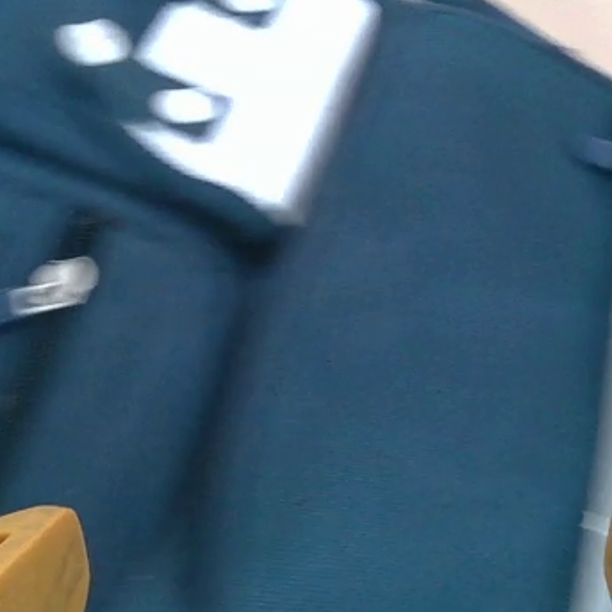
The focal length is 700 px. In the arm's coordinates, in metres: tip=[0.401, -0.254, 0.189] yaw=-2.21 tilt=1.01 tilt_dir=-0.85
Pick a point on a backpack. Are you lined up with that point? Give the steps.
Backpack: pixel (395, 389)
Going straight down, the gripper lands at: (242, 598)
Error right in the image: about 0.037 m
Error up in the image: about 0.052 m
Image right, in the arm's axes = (cos(yaw), sin(yaw)) = (cos(-2.21), sin(-2.21)) = (-0.597, -0.803)
Image up, in the arm's axes = (-sin(yaw), cos(yaw)) = (0.803, -0.597)
Move = error right * image right + error up * image up = 0.037 * (-0.597, -0.803) + 0.052 * (0.803, -0.597) = (0.020, -0.061) m
Goal = tip + move = (0.401, -0.254) + (0.020, -0.061) = (0.421, -0.315) m
Distance to move = sqrt(0.020^2 + (-0.061)^2) = 0.064 m
Lined up (within 0.02 m)? 0.064 >= 0.02, so no
